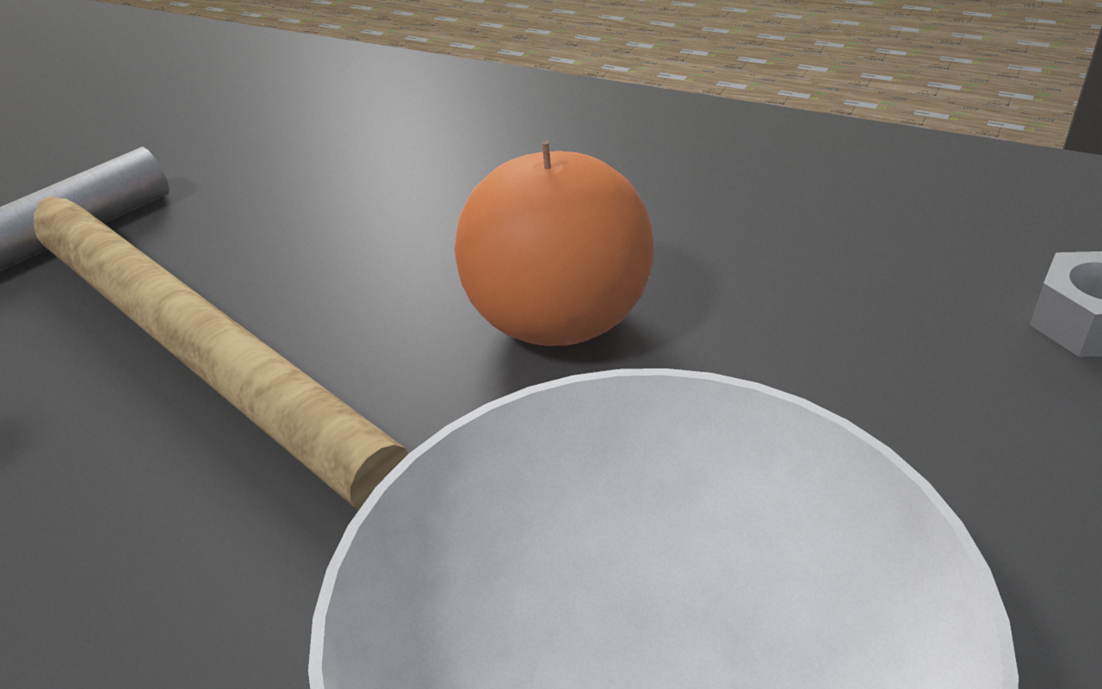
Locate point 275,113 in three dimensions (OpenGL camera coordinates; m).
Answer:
(-0.164, 0.138, -0.554)

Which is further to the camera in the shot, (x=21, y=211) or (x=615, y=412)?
(x=21, y=211)

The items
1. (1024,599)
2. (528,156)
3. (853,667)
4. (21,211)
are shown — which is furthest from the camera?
(21,211)

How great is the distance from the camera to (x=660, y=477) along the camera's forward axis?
0.939ft

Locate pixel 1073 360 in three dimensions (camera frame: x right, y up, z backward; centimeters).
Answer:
(19.3, -0.6, -34.3)

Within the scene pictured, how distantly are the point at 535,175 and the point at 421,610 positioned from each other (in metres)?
0.158

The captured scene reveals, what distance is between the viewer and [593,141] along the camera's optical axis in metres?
0.498

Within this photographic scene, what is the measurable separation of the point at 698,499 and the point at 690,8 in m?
2.997

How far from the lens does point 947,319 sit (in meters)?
0.366

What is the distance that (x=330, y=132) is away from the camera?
1.737 ft

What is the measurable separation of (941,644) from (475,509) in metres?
0.129

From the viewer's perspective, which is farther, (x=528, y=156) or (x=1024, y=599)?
(x=528, y=156)

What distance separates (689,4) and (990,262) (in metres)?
2.879

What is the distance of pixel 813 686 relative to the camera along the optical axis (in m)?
0.247

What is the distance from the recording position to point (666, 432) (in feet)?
0.933

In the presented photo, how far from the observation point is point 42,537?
12.31 inches

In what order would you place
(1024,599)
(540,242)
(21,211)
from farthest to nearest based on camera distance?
(21,211) > (540,242) > (1024,599)

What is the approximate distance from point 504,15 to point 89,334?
2.910m

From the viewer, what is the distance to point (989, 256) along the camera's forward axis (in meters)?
0.395

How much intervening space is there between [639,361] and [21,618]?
225mm

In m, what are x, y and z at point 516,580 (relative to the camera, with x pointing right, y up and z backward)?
(-0.010, -0.070, -0.274)

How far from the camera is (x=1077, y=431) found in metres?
0.316
